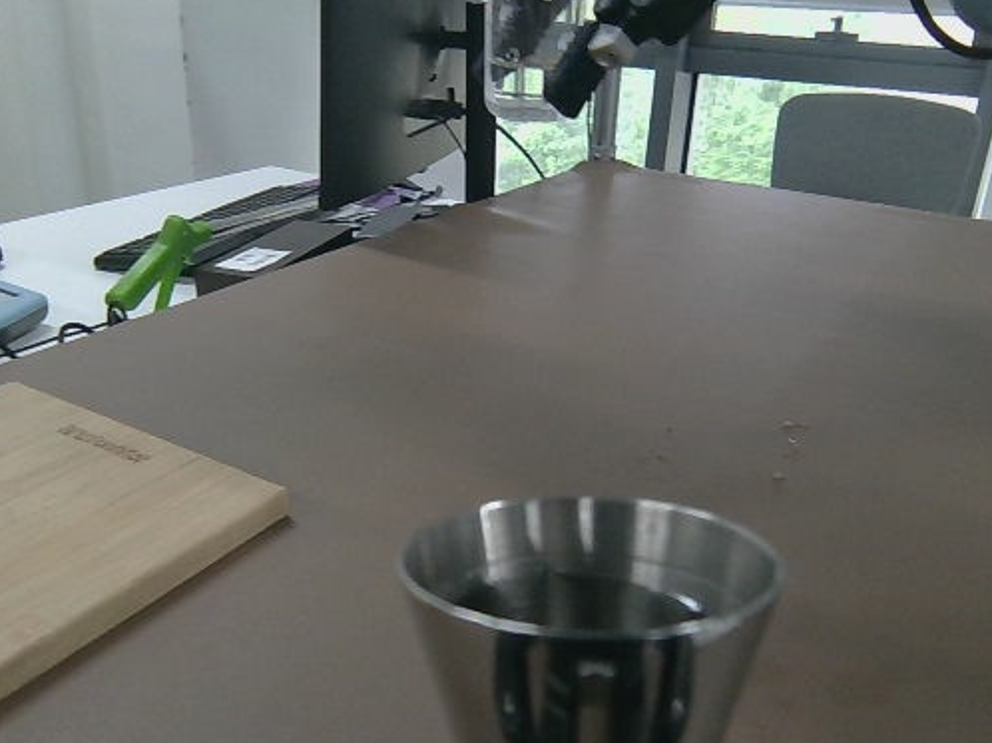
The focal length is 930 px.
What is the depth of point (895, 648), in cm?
42.2
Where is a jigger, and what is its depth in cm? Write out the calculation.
Location: (548, 654)
Edge pixels: (437, 680), (742, 680)
Size in pixels = 742 - 437 = 305 px
Real size: about 4.3 cm
Distance from the camera = focal length * real size / size in pixels = 930 * 4.3 / 305 = 13.1 cm
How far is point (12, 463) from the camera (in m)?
0.506
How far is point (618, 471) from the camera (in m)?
0.561
